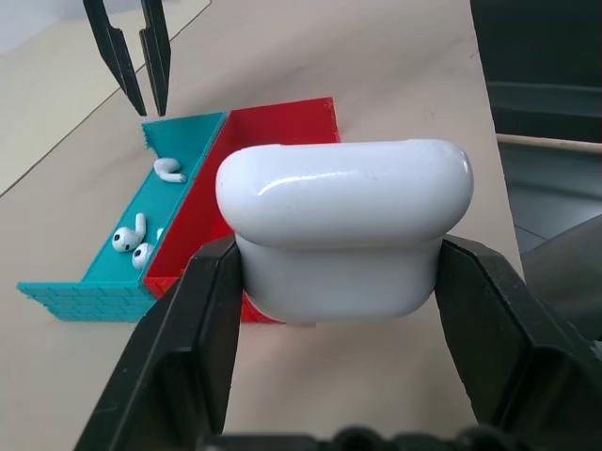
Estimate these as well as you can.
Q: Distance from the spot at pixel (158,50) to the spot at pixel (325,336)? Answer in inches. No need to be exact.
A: 8 in
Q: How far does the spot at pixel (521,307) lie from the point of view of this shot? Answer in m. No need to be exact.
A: 0.06 m
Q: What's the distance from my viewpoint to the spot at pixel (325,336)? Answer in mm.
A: 146 mm
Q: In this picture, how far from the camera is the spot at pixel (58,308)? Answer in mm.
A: 182 mm
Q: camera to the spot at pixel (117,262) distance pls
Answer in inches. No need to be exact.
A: 8 in
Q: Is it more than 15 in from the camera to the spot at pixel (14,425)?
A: no
